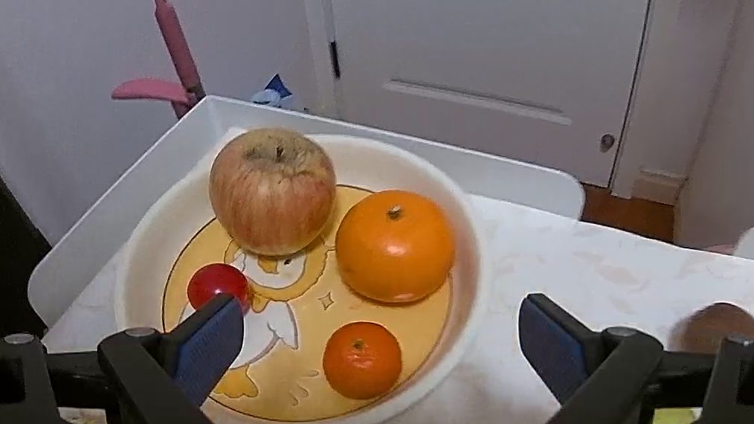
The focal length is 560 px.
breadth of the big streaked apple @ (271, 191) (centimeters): 7.0
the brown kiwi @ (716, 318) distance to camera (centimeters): 23.4
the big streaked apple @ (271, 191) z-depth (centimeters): 28.0
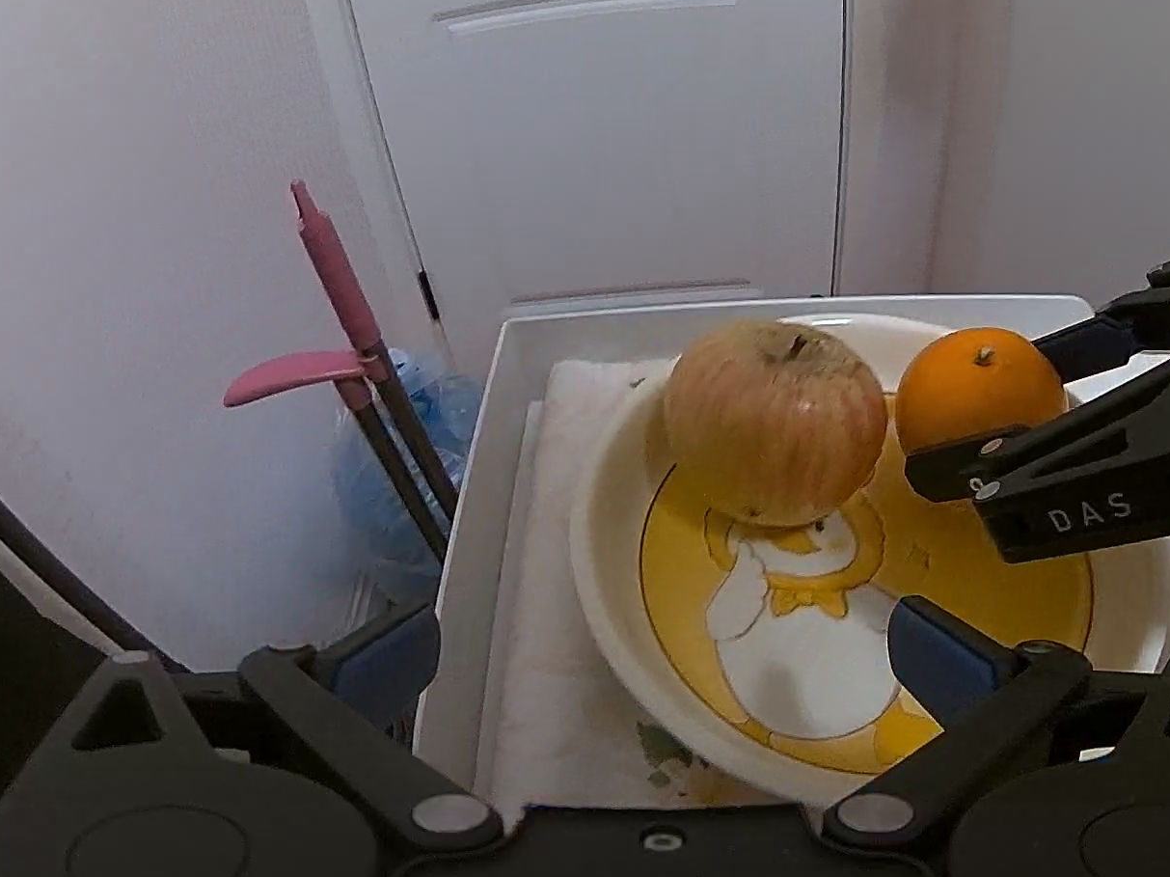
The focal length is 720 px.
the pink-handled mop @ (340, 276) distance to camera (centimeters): 37.9
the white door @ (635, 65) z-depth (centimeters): 100.7
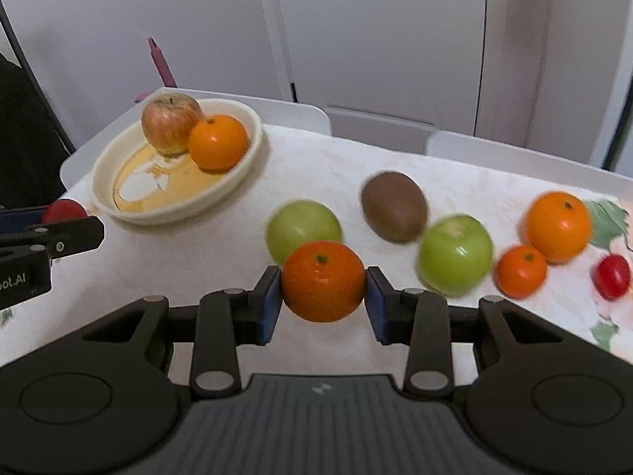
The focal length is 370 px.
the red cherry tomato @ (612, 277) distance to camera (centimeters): 20.0
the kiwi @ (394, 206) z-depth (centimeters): 27.1
